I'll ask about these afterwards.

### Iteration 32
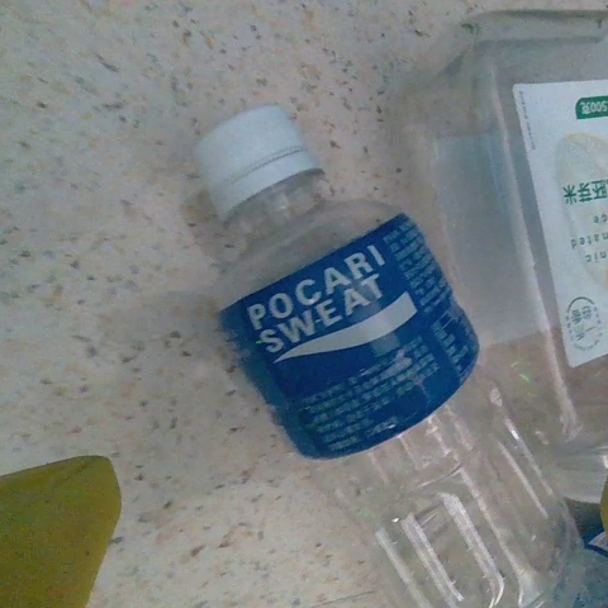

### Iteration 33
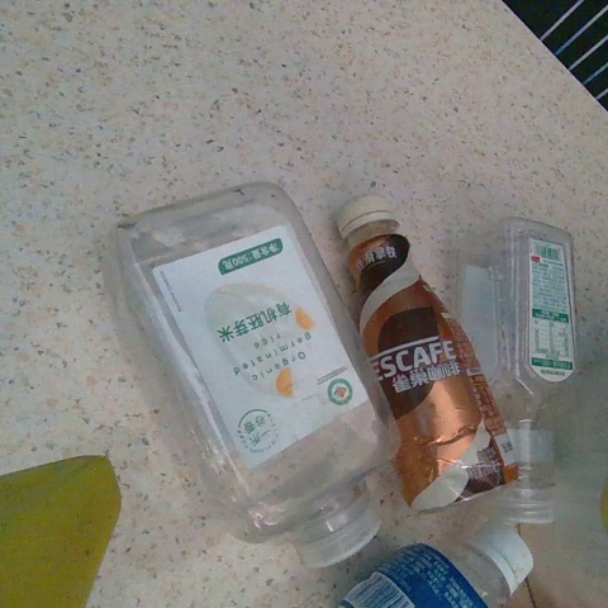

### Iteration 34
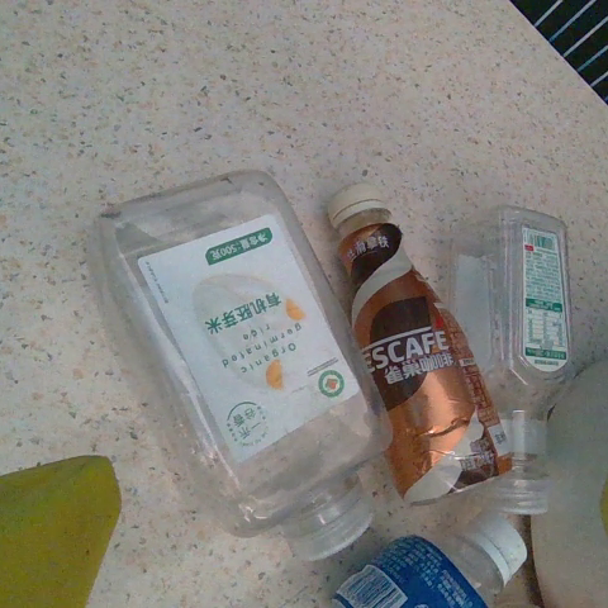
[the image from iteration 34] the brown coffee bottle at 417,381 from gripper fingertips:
13 cm
